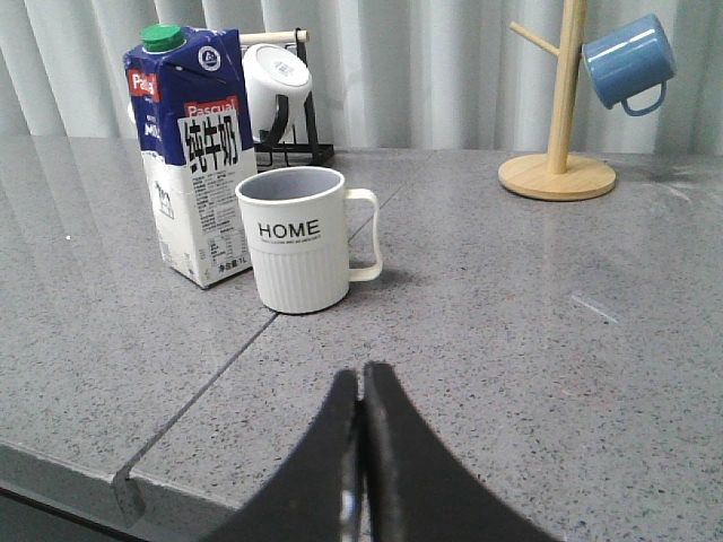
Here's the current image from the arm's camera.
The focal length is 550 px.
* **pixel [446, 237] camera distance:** 53.8 cm.
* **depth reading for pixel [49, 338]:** 43.4 cm.
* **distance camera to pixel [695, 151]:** 73.8 cm.
